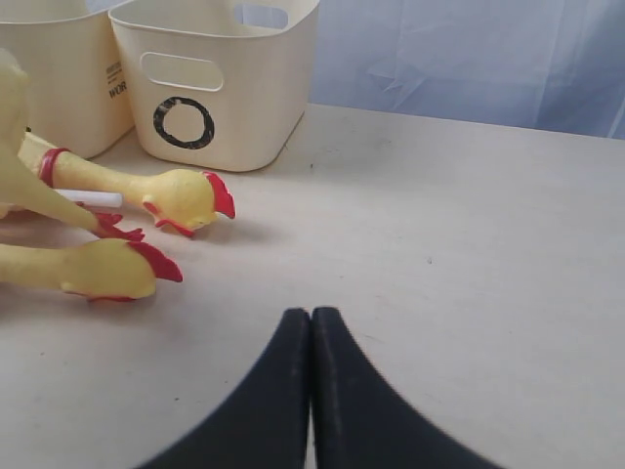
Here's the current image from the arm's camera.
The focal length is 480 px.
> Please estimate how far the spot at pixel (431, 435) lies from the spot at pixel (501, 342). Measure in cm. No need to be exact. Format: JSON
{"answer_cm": 31}
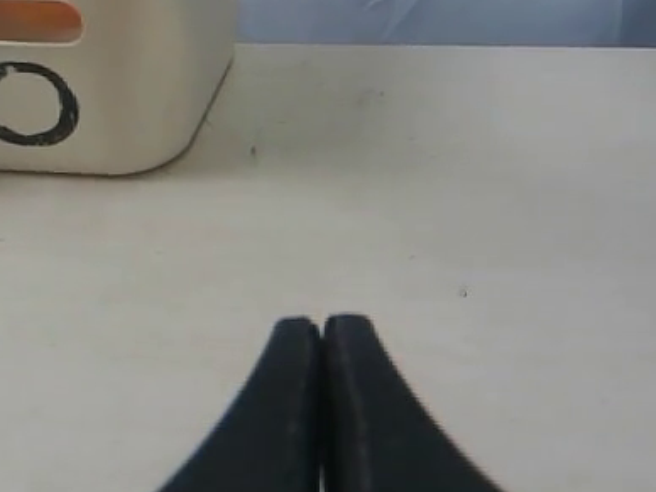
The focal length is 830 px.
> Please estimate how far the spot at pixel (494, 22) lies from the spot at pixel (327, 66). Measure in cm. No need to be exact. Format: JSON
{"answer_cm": 23}
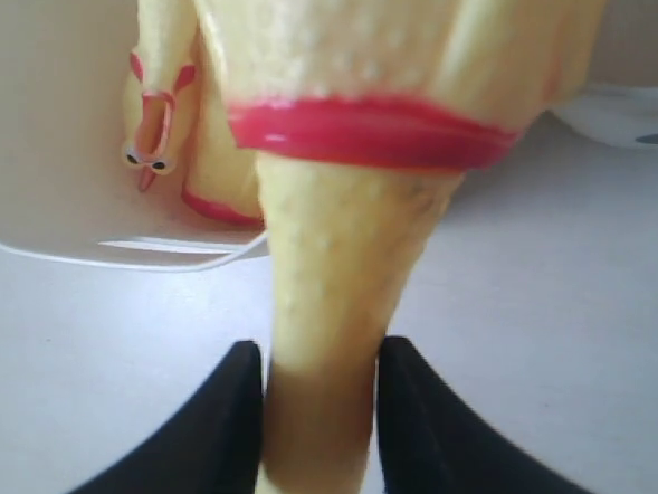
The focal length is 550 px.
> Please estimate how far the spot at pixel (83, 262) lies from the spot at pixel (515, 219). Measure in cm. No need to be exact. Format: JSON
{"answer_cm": 18}
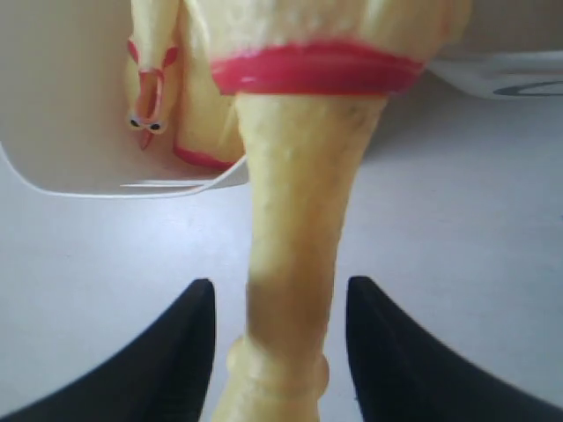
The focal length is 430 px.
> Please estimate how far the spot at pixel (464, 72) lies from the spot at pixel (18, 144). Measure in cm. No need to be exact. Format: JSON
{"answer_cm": 21}
